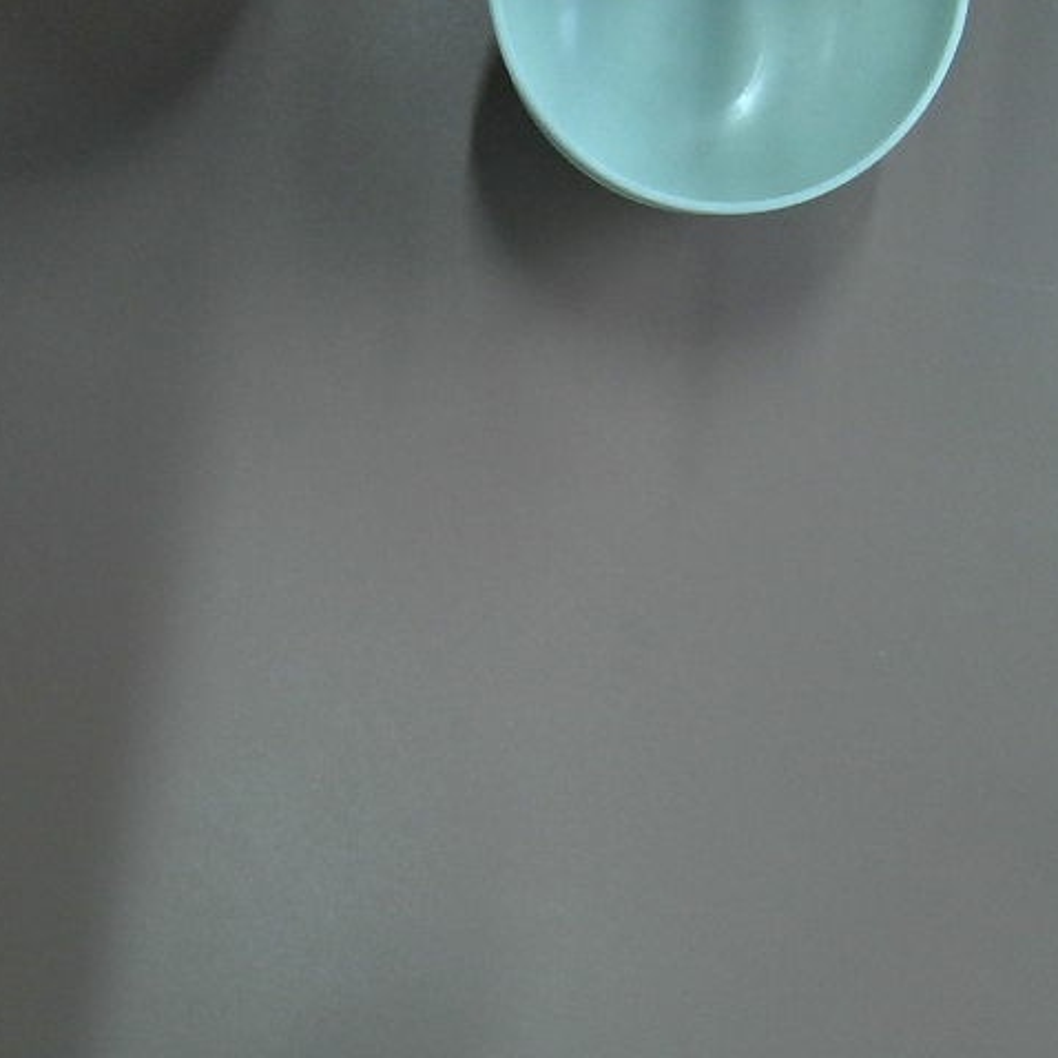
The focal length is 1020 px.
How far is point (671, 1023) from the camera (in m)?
0.372
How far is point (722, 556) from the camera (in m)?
0.358
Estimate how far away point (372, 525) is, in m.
0.351
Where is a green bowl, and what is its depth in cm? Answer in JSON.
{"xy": [700, 105], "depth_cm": 33.6}
